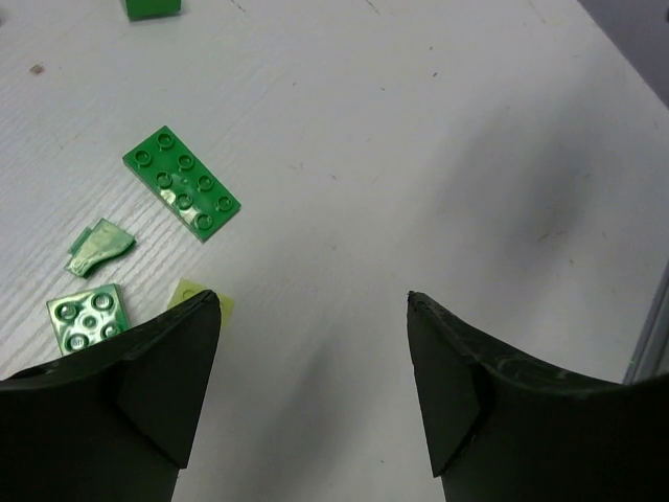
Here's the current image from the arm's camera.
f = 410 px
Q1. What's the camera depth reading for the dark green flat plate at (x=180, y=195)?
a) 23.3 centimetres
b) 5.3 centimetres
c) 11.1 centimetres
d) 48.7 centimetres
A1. a

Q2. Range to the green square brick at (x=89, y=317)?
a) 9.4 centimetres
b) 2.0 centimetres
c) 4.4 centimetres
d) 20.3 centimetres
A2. d

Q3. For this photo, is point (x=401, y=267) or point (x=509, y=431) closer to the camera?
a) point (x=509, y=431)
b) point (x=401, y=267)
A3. a

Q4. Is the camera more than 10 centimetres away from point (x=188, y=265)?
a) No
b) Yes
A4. b

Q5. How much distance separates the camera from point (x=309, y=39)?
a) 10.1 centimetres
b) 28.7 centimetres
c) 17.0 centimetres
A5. b

